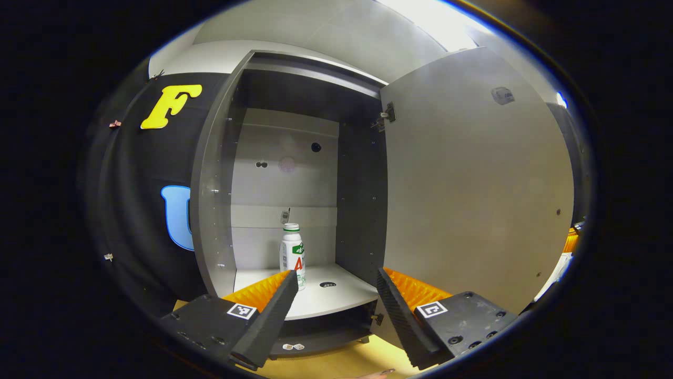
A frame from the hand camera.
The distance between the lens and pixel (x=258, y=78) is 0.28 m.
distance from pixel (x=406, y=221) to pixel (x=258, y=78) is roughly 0.49 m
Pixel (x=329, y=224) has a depth from the camera of 0.58 m.
Pixel (x=371, y=305) lies at roughly 0.35 m from the camera.
The depth of pixel (x=455, y=192) is 0.21 m.
From the camera's viewpoint, the farther of pixel (x=419, y=279) and pixel (x=312, y=210) is pixel (x=312, y=210).
